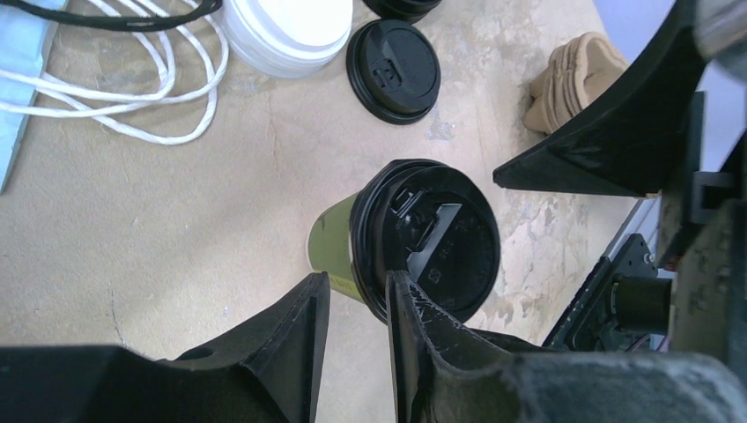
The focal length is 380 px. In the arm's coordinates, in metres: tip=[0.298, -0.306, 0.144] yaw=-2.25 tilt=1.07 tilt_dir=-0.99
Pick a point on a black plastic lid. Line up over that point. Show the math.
Black plastic lid: at (426, 233)
Spot straight below the gripper: (273, 276)
Gap right in the picture ≈ 0.044 m
Gap up in the picture ≈ 0.022 m
Picture right, in the arm's axes = (cos(yaw), sin(yaw)) = (cos(-2.25), sin(-2.25)) = (-0.628, -0.778)
Picture up, in the arm's axes = (-sin(yaw), cos(yaw)) = (0.778, -0.628)
Move = gap right × picture right + gap up × picture up = 0.044 × (-0.628, -0.778) + 0.022 × (0.778, -0.628) = (-0.011, -0.048) m
New position = tip + move = (0.298, -0.306) + (-0.011, -0.048) = (0.287, -0.354) m
Distance to move = √((-0.011)² + (-0.048)²) = 0.049 m
Lined up before moving (within 0.02 m)? 0.049 ≥ 0.02, so no
